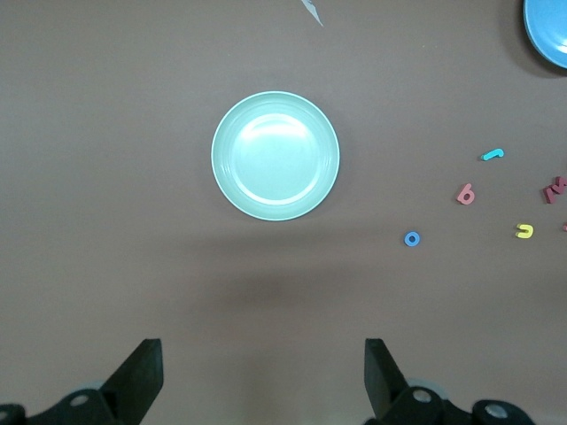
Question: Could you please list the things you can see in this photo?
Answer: I can see a light green plate, part of a blue round dish, several small colourful number-shaped pieces, the tip of a pale pointed object and two black gripper fingers on a grey-brown surface.

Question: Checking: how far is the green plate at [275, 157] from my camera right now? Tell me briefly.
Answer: Approximately 54.2 cm.

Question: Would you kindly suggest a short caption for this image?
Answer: Plates and colourful numbers below a gripper

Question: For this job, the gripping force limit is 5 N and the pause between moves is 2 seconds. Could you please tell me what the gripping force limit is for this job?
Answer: The gripping force limit is 5 N.

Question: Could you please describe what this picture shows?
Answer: A gripper's black fingers point in over a plain grey-brown surface holding a pale green plate, with a blue dish at the corner and small coloured number shapes scattered to the right.

